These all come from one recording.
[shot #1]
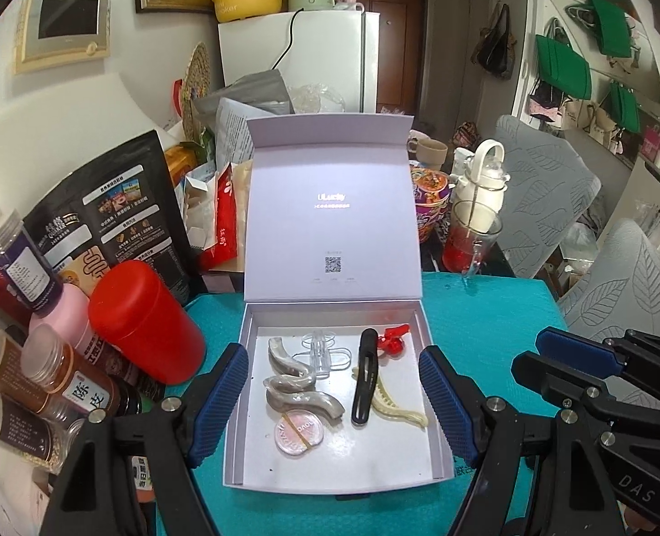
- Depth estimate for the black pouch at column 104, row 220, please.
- About 24.9 centimetres.
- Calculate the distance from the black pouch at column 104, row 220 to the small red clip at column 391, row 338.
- About 38.6 centimetres.
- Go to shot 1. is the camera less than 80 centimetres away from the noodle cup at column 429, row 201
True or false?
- True.
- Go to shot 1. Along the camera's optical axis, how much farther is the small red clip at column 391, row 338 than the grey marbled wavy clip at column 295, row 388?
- About 5.5 centimetres.
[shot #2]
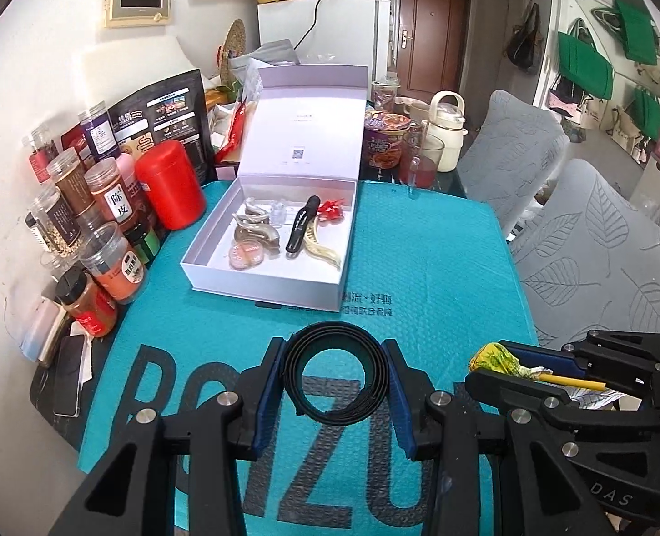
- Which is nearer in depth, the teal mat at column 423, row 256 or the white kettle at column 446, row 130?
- The teal mat.
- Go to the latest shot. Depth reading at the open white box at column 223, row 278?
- About 35.0 centimetres.
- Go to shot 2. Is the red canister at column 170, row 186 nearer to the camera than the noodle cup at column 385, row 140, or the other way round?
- The red canister.
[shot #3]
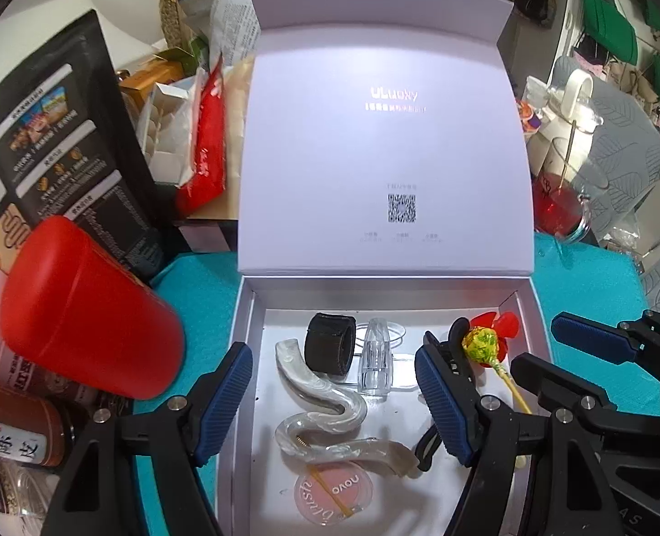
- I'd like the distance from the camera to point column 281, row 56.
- About 17.9 centimetres.
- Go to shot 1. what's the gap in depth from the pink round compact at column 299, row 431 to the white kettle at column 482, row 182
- About 16.5 centimetres.
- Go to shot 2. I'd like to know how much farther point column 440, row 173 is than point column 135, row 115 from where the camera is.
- About 23.6 centimetres.
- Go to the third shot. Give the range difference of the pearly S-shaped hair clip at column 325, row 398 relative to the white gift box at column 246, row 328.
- About -2.6 centimetres.
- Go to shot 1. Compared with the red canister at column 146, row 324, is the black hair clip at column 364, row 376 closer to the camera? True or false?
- False.
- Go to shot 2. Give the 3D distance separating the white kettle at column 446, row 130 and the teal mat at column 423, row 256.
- About 32.2 centimetres.
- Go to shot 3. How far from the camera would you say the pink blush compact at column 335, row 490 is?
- About 14.7 centimetres.
